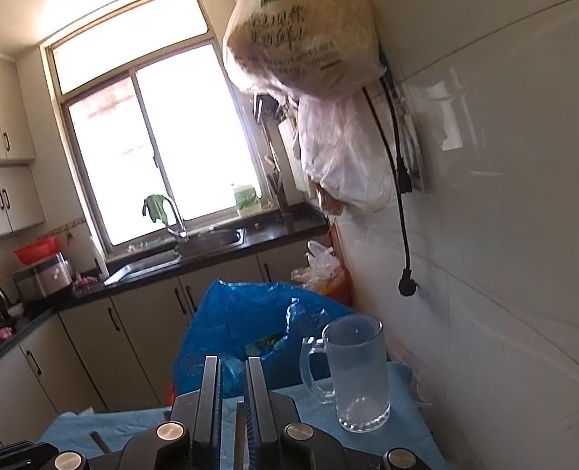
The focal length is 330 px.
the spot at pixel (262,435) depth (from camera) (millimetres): 71
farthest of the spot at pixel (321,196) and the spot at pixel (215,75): spot at pixel (215,75)
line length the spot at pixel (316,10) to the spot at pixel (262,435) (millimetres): 490
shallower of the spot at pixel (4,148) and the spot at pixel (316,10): spot at pixel (316,10)
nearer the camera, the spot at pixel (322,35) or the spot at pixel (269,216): spot at pixel (322,35)
